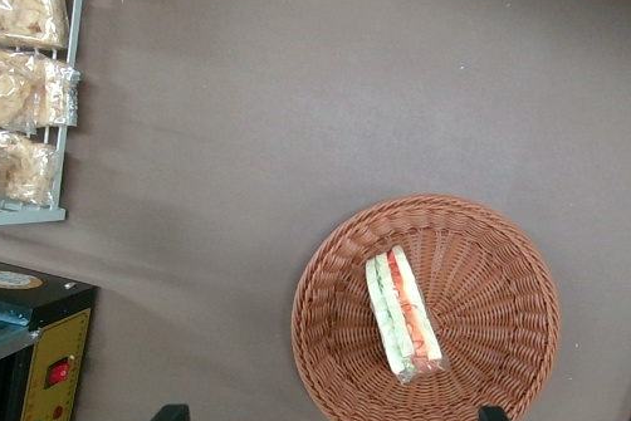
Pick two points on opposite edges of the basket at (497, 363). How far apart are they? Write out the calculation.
True size ≈ 29.1 cm
Opposite edges: (292, 325), (558, 325)
Size in pixels = 558 - 292 = 266 px
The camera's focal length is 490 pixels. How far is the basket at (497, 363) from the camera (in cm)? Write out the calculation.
Depth = focal length × true size / size in pixels = 490 × 29.1 / 266 = 53.6 cm
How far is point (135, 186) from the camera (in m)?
0.557
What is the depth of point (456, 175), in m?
0.565
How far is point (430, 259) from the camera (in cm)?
56.1
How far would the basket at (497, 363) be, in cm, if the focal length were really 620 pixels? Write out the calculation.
Depth = focal length × true size / size in pixels = 620 × 29.1 / 266 = 67.8 cm
